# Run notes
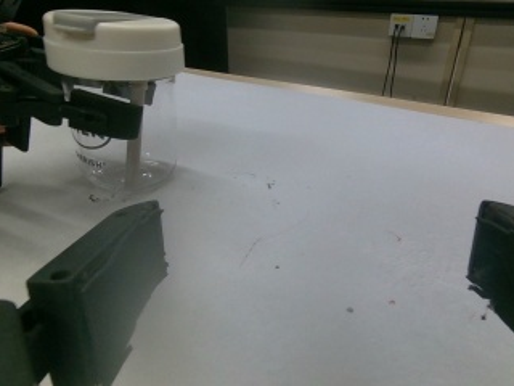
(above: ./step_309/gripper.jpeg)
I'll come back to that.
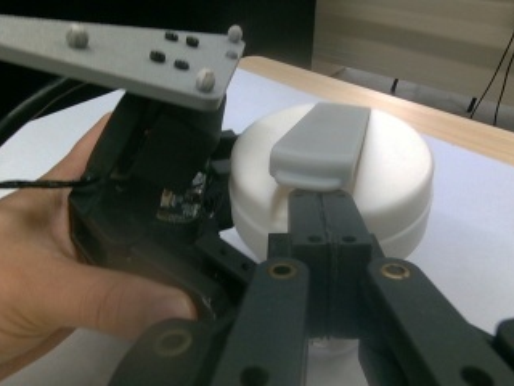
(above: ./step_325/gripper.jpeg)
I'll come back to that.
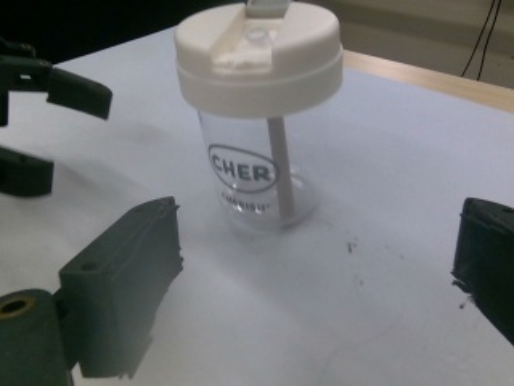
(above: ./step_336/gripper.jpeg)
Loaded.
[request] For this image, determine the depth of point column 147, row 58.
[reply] 18.5 inches.
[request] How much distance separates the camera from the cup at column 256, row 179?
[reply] Estimated at 7.3 inches.
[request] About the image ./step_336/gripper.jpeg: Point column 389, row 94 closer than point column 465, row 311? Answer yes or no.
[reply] no
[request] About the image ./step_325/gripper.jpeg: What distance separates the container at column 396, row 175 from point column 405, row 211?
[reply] It's about 0.4 inches.
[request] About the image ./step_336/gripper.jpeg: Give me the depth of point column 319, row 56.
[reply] It's 5.7 inches away.
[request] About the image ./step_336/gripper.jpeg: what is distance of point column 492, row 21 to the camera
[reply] Roughly 44.8 inches from the viewpoint.
